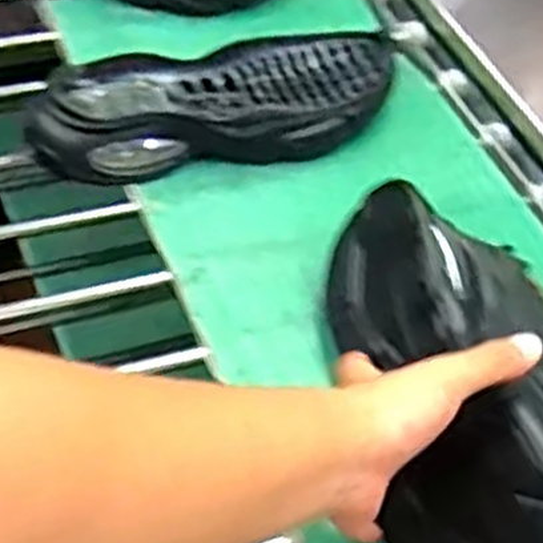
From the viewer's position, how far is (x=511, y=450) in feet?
1.548

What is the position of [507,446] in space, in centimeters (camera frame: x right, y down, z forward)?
(11.6, 8.7, 47.3)

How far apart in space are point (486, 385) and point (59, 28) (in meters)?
0.530

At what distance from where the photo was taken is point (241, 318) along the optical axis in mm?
641

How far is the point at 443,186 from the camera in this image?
748 millimetres

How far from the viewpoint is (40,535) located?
0.942 feet

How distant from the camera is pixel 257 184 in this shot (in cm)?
73.8

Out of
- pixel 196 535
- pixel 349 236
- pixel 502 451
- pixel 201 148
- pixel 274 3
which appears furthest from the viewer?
pixel 274 3

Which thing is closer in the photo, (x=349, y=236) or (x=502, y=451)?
(x=502, y=451)

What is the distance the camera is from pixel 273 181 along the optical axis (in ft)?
2.433

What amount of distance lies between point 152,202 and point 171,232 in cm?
2.7

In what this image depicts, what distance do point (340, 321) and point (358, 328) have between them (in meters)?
0.023

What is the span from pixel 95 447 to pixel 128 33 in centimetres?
59.1

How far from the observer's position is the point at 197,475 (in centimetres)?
34.5

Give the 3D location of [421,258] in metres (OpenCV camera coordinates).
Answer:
(0.087, -0.006, 0.570)

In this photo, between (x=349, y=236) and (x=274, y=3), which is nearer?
(x=349, y=236)

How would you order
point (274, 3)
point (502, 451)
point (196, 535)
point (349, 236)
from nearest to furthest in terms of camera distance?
1. point (196, 535)
2. point (502, 451)
3. point (349, 236)
4. point (274, 3)

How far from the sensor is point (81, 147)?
2.273 ft

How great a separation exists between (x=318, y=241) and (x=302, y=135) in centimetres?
9.4

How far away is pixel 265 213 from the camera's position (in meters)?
0.720

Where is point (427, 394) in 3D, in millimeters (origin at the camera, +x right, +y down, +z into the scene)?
(74, 59, 455)

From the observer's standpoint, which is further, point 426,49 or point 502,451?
point 426,49

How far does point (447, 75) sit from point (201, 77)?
8.79 inches
